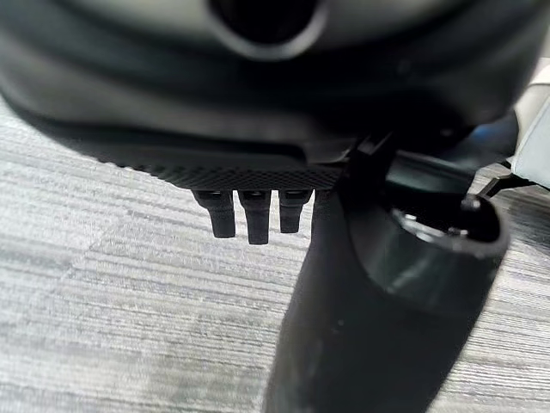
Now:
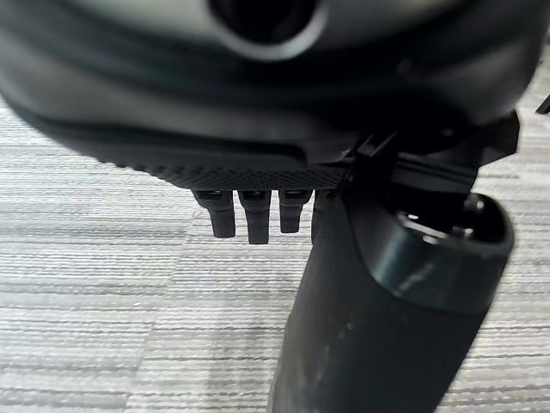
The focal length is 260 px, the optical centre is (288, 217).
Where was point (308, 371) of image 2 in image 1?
on the gripper
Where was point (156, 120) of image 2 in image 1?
on the gripper
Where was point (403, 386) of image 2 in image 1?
on the gripper
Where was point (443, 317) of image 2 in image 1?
on the gripper
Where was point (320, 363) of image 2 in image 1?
on the gripper
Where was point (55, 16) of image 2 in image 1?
on the gripper
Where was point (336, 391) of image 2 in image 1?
on the gripper
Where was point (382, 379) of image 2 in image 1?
on the gripper
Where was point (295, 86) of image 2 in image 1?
on the gripper
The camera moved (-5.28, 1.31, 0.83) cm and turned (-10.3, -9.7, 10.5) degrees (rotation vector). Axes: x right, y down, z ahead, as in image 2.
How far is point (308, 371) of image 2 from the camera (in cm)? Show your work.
Match in image 1: it moves with the camera, so can't triangulate
Depth ≈ 7.0 cm
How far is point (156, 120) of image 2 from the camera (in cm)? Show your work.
Match in image 1: it moves with the camera, so can't triangulate
Depth ≈ 5.1 cm
